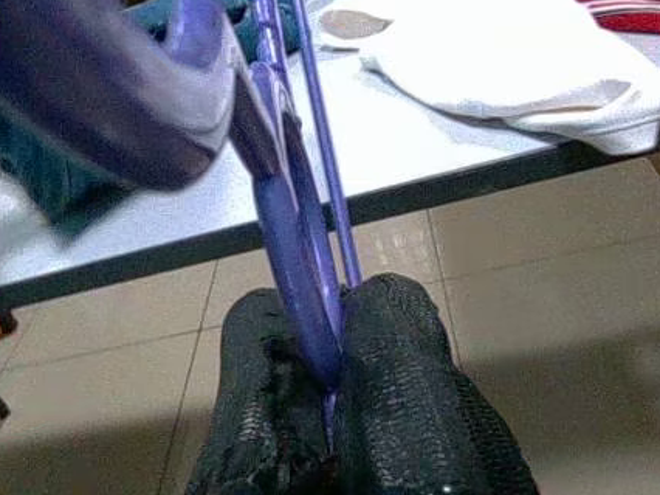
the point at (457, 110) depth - 0.30 metres
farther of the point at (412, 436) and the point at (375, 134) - The point at (375, 134)
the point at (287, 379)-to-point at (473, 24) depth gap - 0.27 metres
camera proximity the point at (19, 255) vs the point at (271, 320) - The point at (271, 320)
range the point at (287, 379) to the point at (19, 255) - 0.31 metres
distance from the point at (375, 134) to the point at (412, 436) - 0.27 metres
